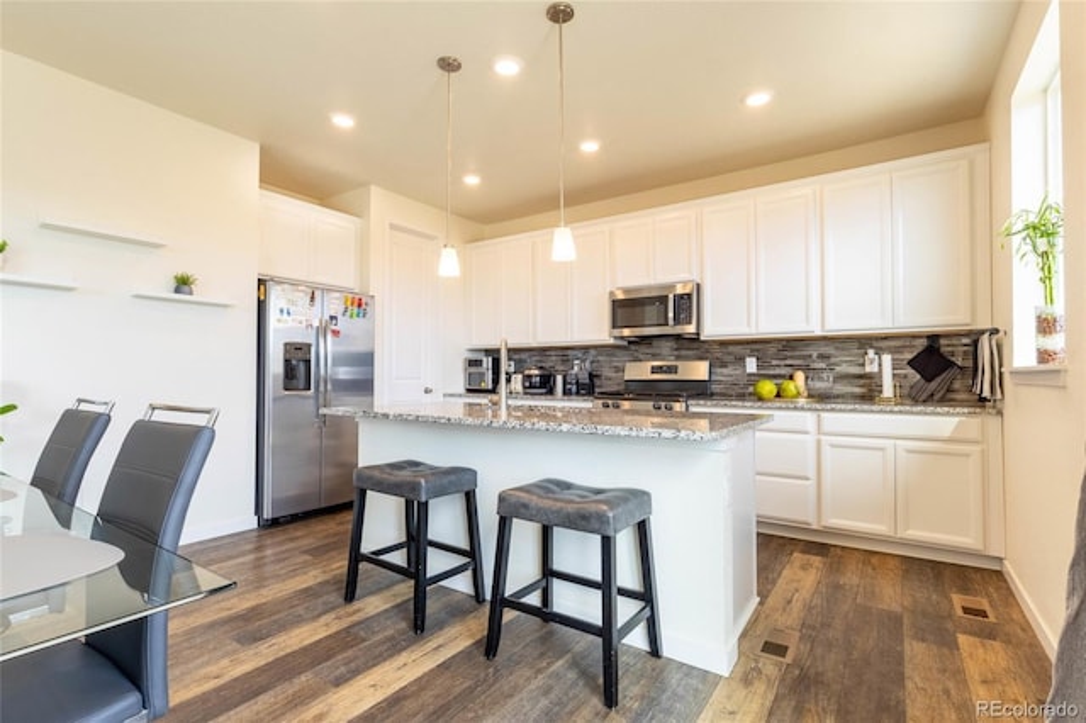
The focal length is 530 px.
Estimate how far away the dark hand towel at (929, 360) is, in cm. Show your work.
Opposite edges: (906, 362), (957, 367)
True span ≈ 32.3 cm
Span in pixels = √((957 - 906)² + (367 - 362)²) = 51 px
Distance from the camera = focal length · true span / span in pixels = 530 · 32.3 / 51 = 335.7 cm
